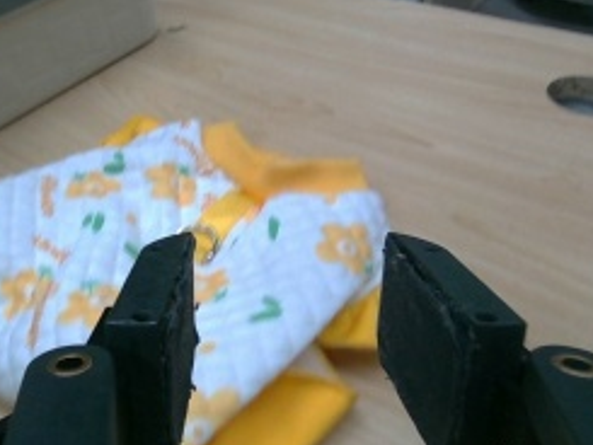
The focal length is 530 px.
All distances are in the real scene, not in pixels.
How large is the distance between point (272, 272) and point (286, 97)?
0.186 m

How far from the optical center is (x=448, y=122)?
1.156ft

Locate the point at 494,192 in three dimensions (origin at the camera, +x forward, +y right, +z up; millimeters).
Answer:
(304, 109, 16)

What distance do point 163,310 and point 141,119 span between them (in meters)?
0.314

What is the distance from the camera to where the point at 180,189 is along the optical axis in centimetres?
28.4

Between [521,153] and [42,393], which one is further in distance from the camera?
[521,153]

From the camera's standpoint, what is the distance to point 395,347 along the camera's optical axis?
3.69 inches

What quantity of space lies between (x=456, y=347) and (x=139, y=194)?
230mm

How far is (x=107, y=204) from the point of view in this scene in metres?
0.262

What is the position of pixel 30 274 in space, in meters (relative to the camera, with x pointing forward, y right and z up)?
(0.231, -0.123, -0.024)

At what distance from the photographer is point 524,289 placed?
25.6 cm

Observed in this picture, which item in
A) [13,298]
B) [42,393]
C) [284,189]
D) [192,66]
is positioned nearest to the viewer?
[42,393]

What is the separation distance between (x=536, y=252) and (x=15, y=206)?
0.856 feet

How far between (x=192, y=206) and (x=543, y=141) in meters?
0.216

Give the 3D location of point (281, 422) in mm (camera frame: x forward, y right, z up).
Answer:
(198, -6, -76)

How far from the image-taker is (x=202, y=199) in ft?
0.922

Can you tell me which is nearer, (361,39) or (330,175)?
(330,175)

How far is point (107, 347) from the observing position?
69mm

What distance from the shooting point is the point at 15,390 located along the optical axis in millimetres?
203

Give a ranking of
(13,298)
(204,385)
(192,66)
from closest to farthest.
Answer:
1. (204,385)
2. (13,298)
3. (192,66)

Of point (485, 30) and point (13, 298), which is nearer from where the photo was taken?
point (13, 298)

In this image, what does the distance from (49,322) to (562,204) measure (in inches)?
10.43

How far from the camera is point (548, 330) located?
24.0 centimetres
